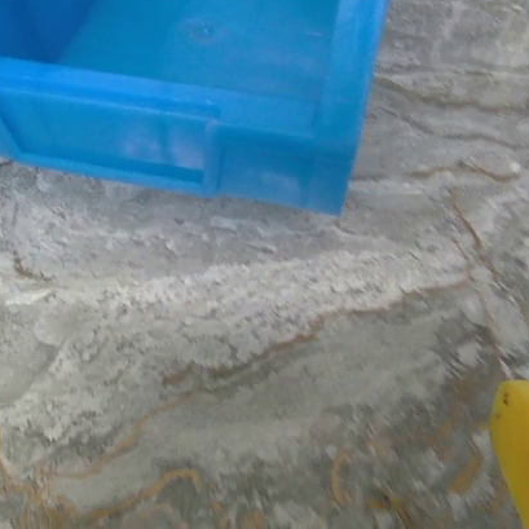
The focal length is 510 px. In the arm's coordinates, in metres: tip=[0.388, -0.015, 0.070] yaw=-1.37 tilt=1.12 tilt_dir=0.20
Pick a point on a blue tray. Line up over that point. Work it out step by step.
Blue tray: at (180, 49)
Going straight down, the gripper lands at: (245, 476)
Error right in the image ≈ -0.027 m
Error up in the image ≈ 0.182 m
Image right, in the arm's axes = (cos(yaw), sin(yaw)) = (cos(-1.37), sin(-1.37)) = (0.199, -0.980)
Image up, in the arm's axes = (-sin(yaw), cos(yaw)) = (0.980, 0.199)
Move = error right × image right + error up × image up = -0.027 × (0.199, -0.980) + 0.182 × (0.980, 0.199) = (0.173, 0.063) m
Goal = tip + move = (0.388, -0.015) + (0.173, 0.063) = (0.561, 0.048) m
Length of the move = √(0.173² + 0.063²) = 0.184 m
Lined up before the move (within 0.02 m)? 0.184 ≥ 0.02, so no
